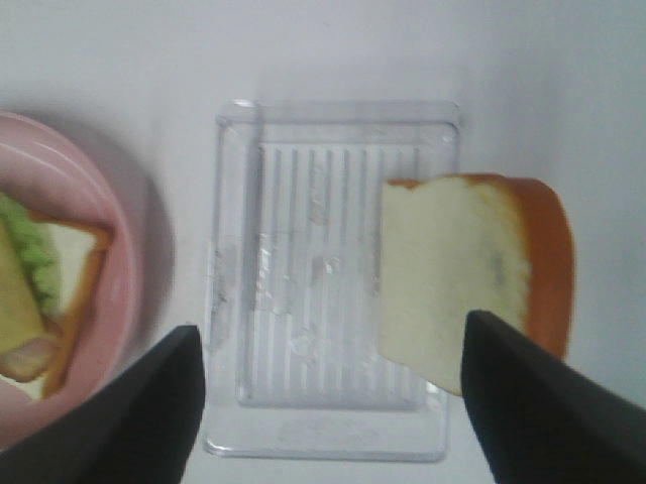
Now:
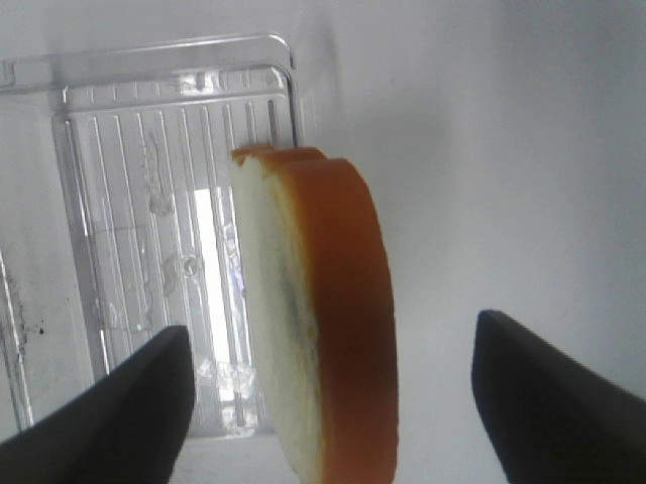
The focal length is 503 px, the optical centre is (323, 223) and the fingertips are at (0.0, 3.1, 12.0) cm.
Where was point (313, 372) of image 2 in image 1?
[519, 300]
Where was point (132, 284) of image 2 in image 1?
[283, 276]
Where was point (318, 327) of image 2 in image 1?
[531, 270]
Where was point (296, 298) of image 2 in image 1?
[503, 258]
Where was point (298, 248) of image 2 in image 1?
[514, 225]
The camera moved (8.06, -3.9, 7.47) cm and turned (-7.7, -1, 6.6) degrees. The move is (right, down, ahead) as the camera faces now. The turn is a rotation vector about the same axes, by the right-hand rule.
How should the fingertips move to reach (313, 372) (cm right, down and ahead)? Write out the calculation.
In image 1: (519, 300)
Lens distortion: small
Without the rotation = (519, 300) rotated by (7.7, 1, -6.6) degrees = (531, 209)
Parallax in x = 531 − 313 = 218 px
Pixels from centre = 531 − 323 = 208 px
Depth = (focal length × move right − pixels from centre × move ahead) / parallax = (503 × 8.06 − 208 × 7.47) / 218 = (4054.18 − 1553.76) / 218 = 2500.42 / 218 = 11.5 cm
Right of the camera = (x − centre x) × depth / focal length = (313 − 323) × 11.5 / 503 = -0.2 cm
Down from the camera = (y − centre y) × depth / focal length = (372 − 223) × 11.5 / 503 = 3.4 cm
Offset = (right, down, depth) − fingertips = (-0.2, 3.4, 11.5) − (0.0, 3.1, 12.0) = (-0.2, 0.3, -0.5) cm
If I closed now, would that point be between the fingertips? yes
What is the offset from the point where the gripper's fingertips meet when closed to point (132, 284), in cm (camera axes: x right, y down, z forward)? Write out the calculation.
In image 1: (283, 276)
Lens distortion: small
Without the rotation = (283, 276) rotated by (7.7, 1, -6.6) degrees = (294, 212)
Parallax in x = 294 − 132 = 162 px
Pixels from centre = 294 − 323 = -29 px
Depth = (focal length × move right − pixels from centre × move ahead) / parallax = (503 × 8.06 − (-29) × 7.47) / 162 = (4054.18 − (-216.63)) / 162 = 4270.81 / 162 = 26.4 cm
Right of the camera = (x − centre x) × depth / focal length = (132 − 323) × 26.4 / 503 = -10.0 cm
Down from the camera = (y − centre y) × depth / focal length = (284 − 223) × 26.4 / 503 = 3.2 cm
Offset = (right, down, depth) − fingertips = (-10.0, 3.2, 26.4) − (0.0, 3.1, 12.0) = (-10.0, 0.1, 14.4) cm
If I closed now, would that point be between the fingertips? no
